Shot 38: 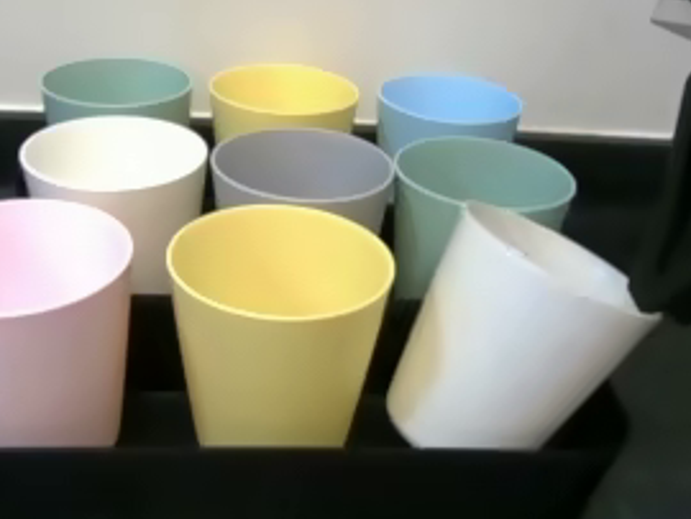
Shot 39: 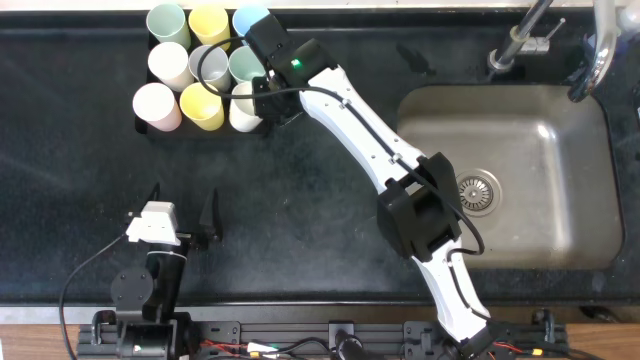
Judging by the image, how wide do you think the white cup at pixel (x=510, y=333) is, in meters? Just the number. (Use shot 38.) 0.06
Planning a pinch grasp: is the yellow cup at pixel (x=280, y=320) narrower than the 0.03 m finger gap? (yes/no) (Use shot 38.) No.
